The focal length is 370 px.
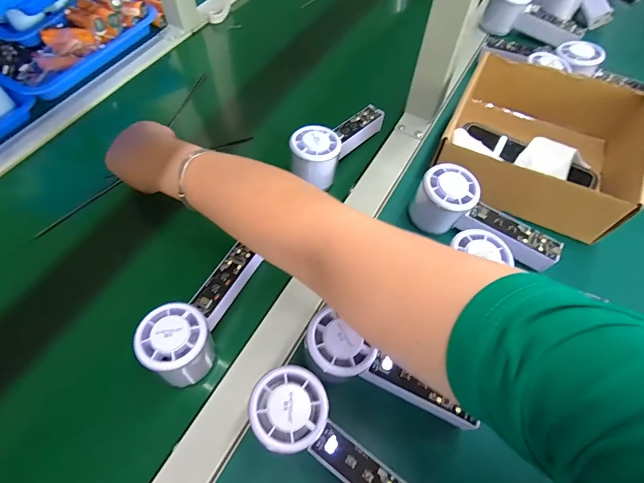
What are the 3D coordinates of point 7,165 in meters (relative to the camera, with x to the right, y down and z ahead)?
(-0.447, -0.108, 0.505)

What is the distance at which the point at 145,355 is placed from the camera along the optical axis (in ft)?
0.95

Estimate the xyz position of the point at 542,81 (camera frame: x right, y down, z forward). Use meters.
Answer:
(0.283, -0.207, 0.493)

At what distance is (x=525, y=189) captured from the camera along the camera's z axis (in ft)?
1.30

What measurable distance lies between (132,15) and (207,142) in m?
0.25

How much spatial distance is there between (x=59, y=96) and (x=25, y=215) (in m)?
0.19

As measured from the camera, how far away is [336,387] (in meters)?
0.34

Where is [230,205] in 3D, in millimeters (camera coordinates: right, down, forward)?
(-75, -30, 298)

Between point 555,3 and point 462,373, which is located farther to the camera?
point 555,3

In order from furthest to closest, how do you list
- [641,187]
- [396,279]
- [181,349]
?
[641,187] → [181,349] → [396,279]

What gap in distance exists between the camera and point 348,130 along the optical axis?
0.47m

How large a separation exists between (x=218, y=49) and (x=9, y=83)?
1.122 feet

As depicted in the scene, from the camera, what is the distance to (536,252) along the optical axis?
1.252 feet

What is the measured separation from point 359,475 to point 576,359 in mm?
186

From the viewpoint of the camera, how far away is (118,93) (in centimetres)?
61.9

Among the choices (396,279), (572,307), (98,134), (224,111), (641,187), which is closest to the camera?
(572,307)

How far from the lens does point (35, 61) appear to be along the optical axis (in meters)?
0.54

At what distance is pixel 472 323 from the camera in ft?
0.60

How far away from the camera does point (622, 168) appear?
0.48m

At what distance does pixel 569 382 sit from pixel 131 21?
734 mm

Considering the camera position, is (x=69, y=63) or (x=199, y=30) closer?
(x=69, y=63)

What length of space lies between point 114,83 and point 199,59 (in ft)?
0.54
